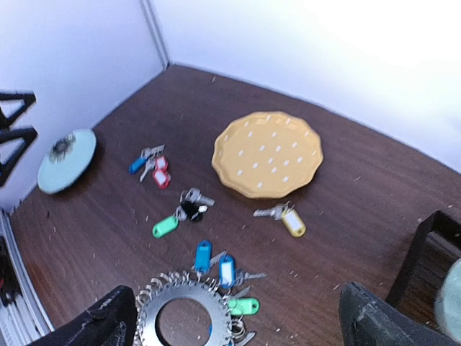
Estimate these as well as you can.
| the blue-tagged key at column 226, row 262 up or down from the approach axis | down |
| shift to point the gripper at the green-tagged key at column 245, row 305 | 1.5 cm right / 20.3 cm down |
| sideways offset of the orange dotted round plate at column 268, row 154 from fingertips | 6.1 cm right |
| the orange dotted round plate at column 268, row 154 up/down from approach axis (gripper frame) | 6.0 cm down |
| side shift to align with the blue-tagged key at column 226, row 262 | 1.2 cm left |
